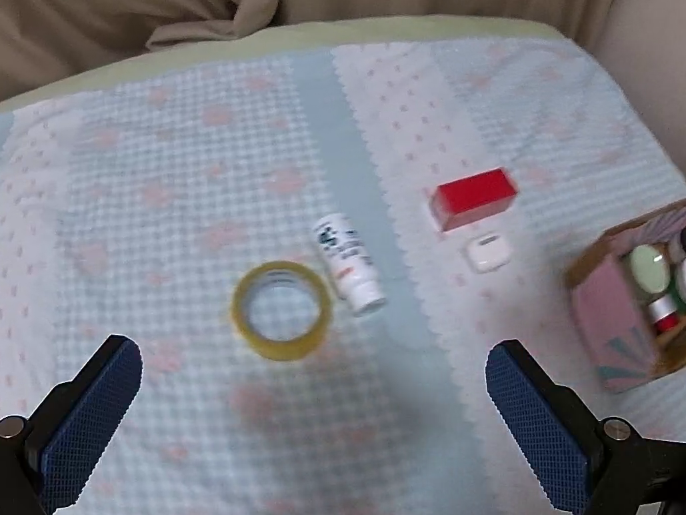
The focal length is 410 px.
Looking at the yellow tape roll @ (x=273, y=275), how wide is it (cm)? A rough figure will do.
11 cm
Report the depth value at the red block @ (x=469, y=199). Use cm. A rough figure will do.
48 cm
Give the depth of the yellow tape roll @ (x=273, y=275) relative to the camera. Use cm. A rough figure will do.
45 cm
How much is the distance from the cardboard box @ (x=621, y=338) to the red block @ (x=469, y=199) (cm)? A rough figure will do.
25 cm
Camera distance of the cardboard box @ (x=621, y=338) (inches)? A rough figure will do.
13 in
